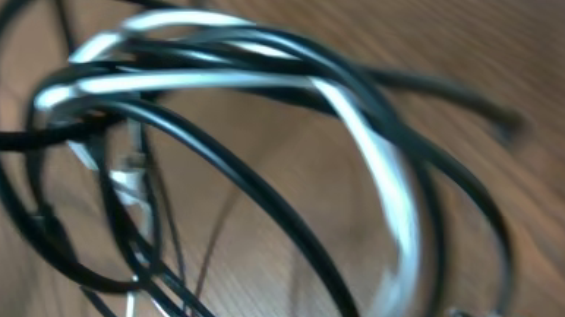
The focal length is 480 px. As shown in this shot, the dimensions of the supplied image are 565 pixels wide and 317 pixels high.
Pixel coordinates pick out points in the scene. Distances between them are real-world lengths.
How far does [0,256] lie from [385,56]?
1.224 feet

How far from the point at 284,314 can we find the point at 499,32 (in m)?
0.228

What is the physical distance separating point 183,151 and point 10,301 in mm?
203

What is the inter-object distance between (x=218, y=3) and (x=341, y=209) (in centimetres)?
22.8

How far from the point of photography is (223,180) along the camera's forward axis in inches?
13.93

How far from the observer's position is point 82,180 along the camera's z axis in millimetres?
409

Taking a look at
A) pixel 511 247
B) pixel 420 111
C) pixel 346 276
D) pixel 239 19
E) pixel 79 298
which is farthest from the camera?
pixel 239 19

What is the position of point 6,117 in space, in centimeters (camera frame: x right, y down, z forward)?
(-29.1, -4.3, 48.5)

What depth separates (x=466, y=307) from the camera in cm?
26.3

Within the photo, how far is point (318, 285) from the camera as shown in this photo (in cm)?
29.7

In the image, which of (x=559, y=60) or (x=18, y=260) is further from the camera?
(x=18, y=260)

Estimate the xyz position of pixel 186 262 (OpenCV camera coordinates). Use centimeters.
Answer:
(-7.0, 7.6, 33.8)

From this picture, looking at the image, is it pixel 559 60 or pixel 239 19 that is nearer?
pixel 559 60

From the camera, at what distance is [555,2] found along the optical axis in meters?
0.315

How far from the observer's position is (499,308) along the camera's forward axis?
25.7 centimetres

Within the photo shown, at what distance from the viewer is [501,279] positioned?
0.861 feet

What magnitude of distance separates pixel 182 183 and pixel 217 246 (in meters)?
0.063

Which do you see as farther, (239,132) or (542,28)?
(239,132)

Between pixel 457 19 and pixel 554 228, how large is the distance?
153 millimetres

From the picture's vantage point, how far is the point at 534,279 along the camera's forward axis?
0.257m

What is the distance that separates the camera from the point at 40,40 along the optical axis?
0.514 m

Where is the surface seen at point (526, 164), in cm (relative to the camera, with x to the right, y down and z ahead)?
(14.0, 0.4, 28.2)

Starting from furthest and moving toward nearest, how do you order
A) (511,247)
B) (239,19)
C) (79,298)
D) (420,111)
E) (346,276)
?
(239,19)
(79,298)
(420,111)
(346,276)
(511,247)
